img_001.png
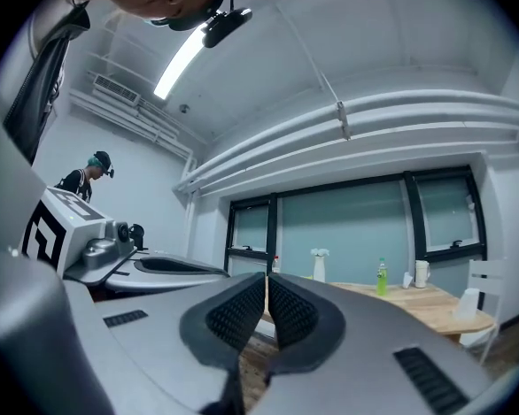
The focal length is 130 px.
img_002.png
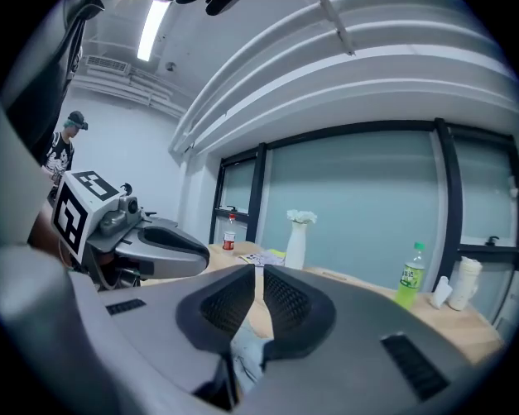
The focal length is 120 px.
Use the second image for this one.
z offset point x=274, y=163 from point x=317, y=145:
0.3m.
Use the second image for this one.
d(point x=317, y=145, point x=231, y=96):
0.9m.
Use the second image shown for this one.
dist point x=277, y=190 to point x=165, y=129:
2.5m.
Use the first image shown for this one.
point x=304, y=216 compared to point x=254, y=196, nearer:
Point x=304, y=216.
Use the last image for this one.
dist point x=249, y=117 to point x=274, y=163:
0.6m.
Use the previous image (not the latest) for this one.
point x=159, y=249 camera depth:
2.0m.
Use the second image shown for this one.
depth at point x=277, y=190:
1.3m.
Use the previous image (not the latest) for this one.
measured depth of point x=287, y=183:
1.5m.
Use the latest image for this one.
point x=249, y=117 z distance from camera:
1.2m.
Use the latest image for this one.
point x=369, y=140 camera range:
0.7m.
